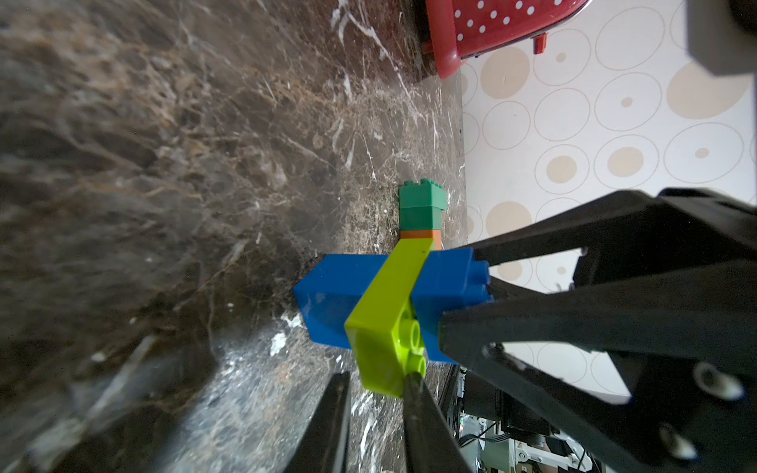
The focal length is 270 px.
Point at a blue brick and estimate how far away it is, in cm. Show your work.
Location: (453, 280)
Endpoints: (423, 339), (472, 257)
Size in the image = √((472 − 423)² + (339 − 257)²) = 96 px
Real size ≈ 3.6 cm
Distance from the camera = focal length × real size ÷ size in the image = 270 × 3.6 ÷ 96 = 10.1 cm
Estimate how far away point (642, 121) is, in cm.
54.5
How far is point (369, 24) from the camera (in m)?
0.20
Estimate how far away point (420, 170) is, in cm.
31.4
